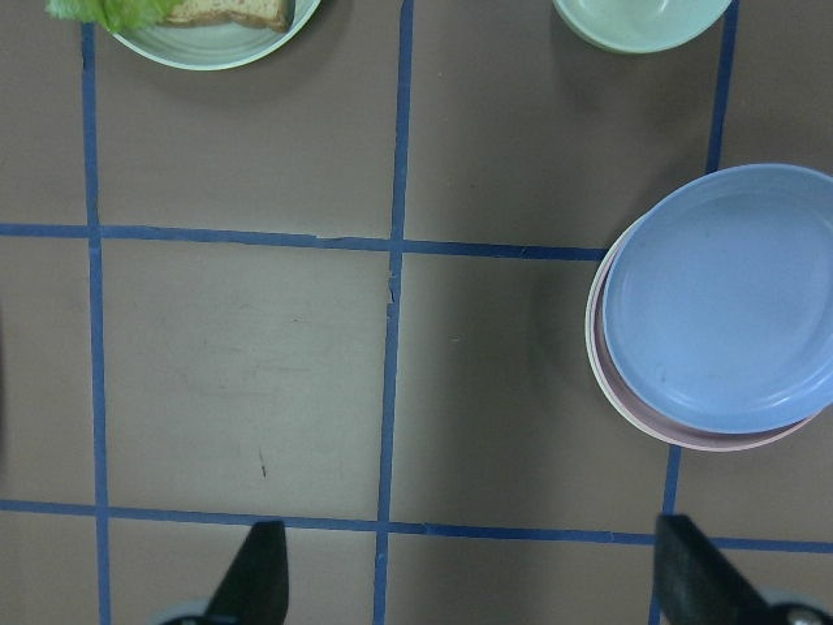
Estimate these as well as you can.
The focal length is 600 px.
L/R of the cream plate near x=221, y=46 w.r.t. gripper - left
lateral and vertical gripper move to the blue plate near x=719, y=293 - right: 0.222m, then up: 0.038m
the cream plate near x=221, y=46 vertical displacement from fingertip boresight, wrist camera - up: 0.224m
